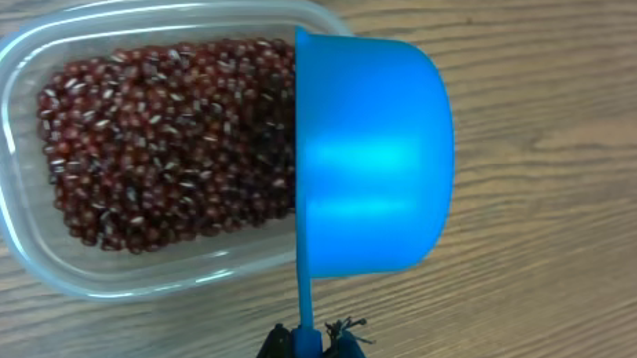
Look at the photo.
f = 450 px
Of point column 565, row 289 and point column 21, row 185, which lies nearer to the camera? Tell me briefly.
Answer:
Point column 21, row 185.
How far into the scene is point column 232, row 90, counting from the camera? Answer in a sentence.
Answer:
The depth is 0.210 meters.
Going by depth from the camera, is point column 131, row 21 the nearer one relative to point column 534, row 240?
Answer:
yes
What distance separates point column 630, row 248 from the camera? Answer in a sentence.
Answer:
It's about 0.388 meters away.
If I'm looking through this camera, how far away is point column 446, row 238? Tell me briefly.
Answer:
Roughly 0.319 meters.
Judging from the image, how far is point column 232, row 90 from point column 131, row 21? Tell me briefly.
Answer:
Roughly 0.052 meters in a straight line.
